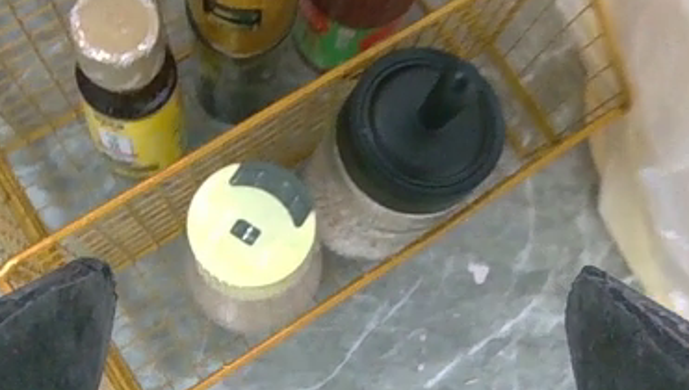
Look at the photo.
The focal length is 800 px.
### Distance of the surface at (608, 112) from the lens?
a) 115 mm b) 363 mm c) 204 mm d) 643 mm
b)

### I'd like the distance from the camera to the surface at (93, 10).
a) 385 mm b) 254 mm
b)

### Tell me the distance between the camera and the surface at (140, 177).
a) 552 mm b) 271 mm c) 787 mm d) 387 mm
d)

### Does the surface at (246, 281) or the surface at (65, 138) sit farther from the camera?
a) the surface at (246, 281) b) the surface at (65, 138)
b)

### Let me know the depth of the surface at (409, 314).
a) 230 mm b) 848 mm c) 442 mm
c)

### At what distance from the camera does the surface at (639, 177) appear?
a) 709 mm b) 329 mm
b)

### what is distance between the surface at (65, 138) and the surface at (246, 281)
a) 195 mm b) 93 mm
a)

